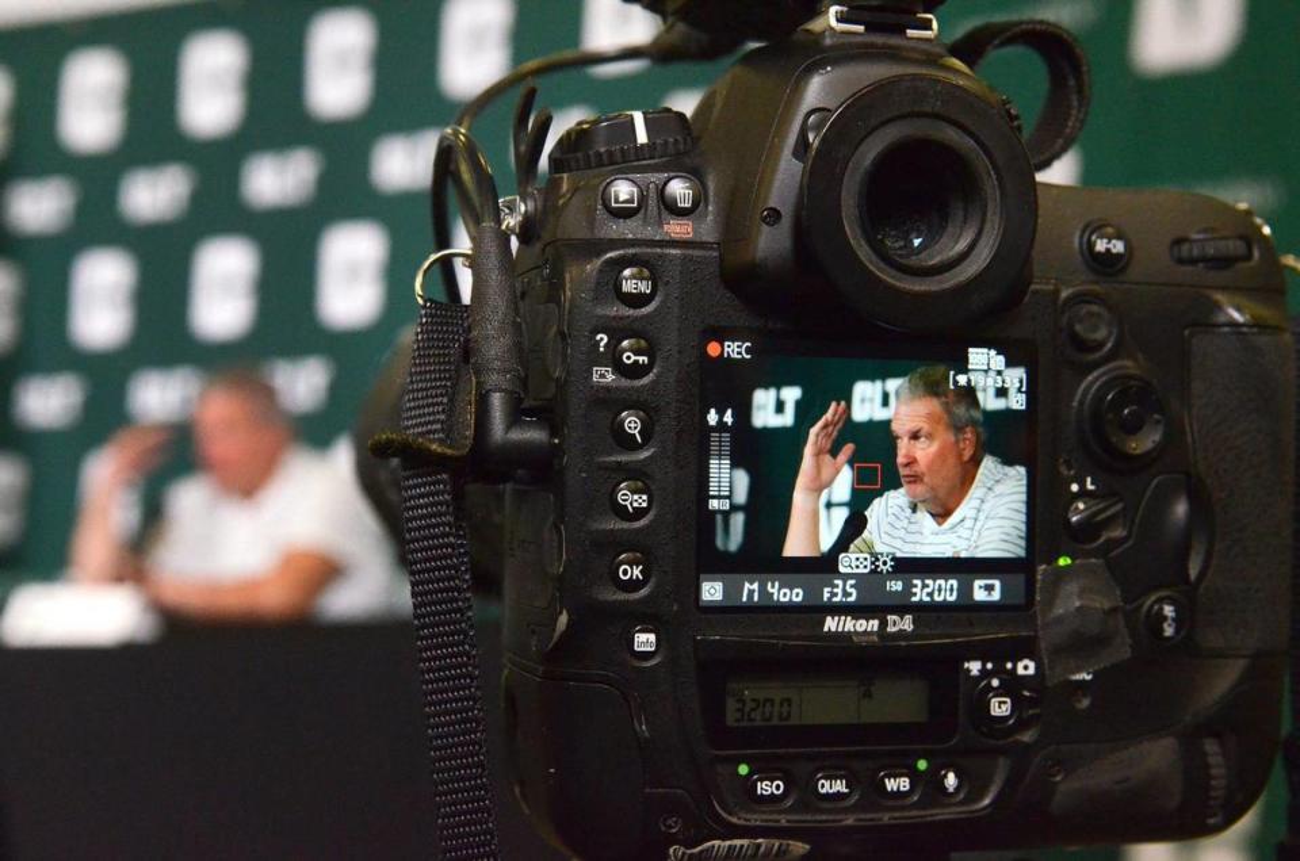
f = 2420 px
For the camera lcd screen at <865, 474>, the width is 2.6 inches.
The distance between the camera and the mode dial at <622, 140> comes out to 19.0 inches.
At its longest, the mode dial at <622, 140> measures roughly 1.1 inches.
